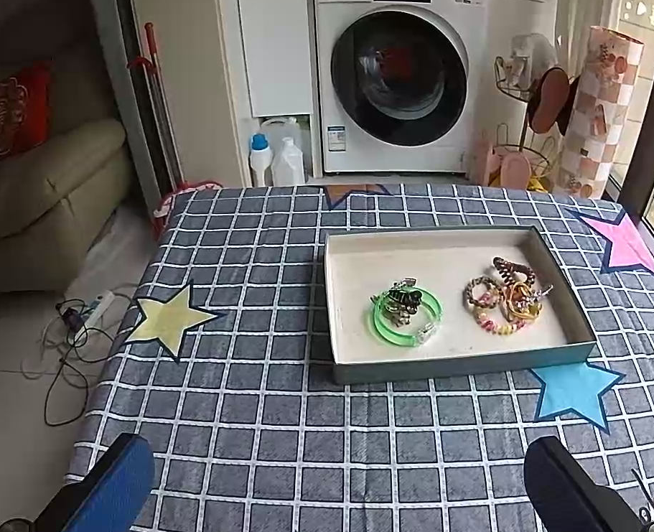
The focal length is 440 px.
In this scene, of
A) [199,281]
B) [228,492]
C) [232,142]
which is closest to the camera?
[228,492]

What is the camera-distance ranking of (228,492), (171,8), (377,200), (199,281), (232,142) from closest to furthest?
(228,492)
(199,281)
(377,200)
(171,8)
(232,142)

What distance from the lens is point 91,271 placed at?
1437mm

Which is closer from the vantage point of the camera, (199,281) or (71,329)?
(199,281)

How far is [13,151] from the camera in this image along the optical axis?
131.8cm

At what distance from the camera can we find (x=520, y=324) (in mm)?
469

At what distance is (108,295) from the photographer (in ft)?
4.46

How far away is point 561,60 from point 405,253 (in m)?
1.30

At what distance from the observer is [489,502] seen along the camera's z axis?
1.079ft

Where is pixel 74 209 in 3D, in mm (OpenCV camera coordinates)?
(-721, -177, 1118)

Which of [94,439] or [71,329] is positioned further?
[71,329]

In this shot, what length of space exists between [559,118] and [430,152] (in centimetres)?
54.4

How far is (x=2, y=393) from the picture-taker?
3.495 ft

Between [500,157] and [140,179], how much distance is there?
131.1 centimetres

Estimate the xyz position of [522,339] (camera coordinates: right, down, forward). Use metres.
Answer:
(0.221, 0.079, 0.460)

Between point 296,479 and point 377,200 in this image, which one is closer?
point 296,479

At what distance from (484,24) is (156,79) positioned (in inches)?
43.08

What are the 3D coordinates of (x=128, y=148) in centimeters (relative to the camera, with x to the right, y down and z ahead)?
(-69.6, -42.5, 142.1)

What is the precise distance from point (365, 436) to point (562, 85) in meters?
1.29

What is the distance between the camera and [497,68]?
1417 millimetres

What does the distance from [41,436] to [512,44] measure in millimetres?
1927

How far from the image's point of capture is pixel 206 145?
1.35 meters

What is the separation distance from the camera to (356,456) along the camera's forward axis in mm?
375
